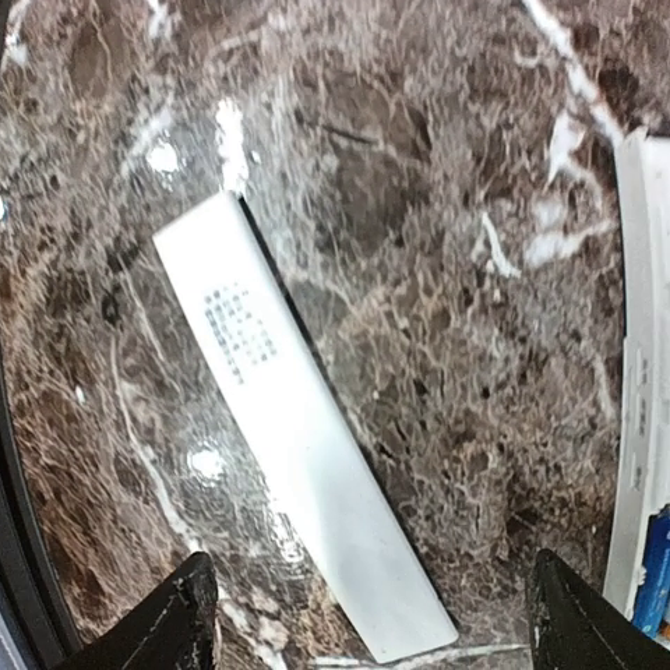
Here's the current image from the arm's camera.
If we want the gripper farther from the blue battery, do we nudge it right or left?
Left
Direction check: does moving the white remote control to the blue battery mean going left or right in the image?
Right
The gripper should line up with the white remote control. Does that mean moving down or up in the image?
Up
Relative to the blue battery, is the white remote control up or down in the image?
Up
